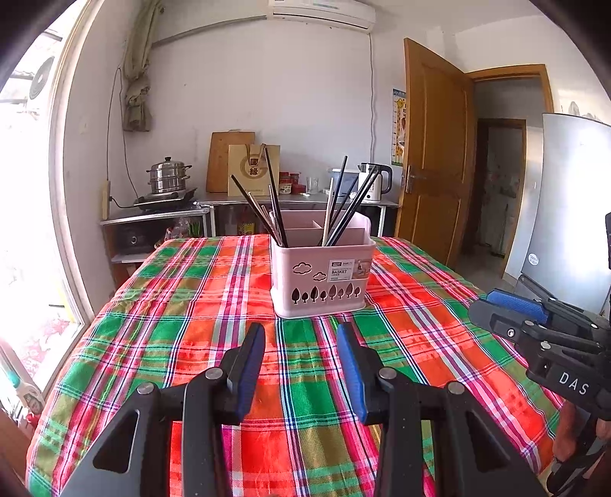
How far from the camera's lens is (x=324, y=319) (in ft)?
1.11

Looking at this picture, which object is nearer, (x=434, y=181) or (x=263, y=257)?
(x=263, y=257)

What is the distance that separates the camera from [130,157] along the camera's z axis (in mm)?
1242

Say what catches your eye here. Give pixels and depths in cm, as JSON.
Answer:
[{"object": "steamer pot", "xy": [168, 178], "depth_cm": 115.5}, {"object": "plaid tablecloth", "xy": [183, 306], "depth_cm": 33.7}, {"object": "pink basket", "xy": [320, 268], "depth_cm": 32.4}]

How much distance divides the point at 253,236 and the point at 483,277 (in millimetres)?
2725

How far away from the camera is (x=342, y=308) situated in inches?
14.30

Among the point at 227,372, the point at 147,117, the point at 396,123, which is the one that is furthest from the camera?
the point at 396,123

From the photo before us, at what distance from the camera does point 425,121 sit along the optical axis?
1165 mm

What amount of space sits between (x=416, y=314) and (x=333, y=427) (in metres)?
0.24

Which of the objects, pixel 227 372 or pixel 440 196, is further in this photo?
pixel 440 196

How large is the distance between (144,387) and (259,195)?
1.41m

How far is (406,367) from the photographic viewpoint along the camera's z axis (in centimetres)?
25.3

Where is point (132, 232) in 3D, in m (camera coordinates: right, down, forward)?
(-1.080, -0.221, 1.193)

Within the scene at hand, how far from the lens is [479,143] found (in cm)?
219.8

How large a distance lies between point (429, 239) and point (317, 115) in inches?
48.74

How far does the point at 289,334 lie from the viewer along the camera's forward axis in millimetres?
307

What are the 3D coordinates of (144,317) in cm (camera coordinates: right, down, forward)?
(-24.7, 7.9, 30.3)

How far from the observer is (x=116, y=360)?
21.7cm
